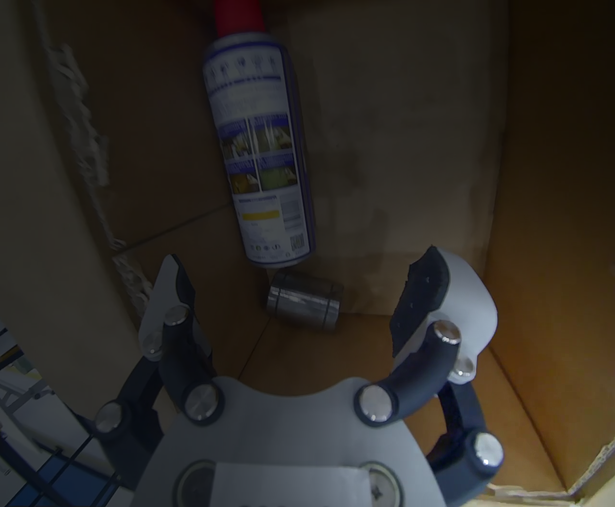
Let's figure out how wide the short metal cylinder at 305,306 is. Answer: ~4.8 centimeters
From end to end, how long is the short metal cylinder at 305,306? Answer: ~7.0 centimeters
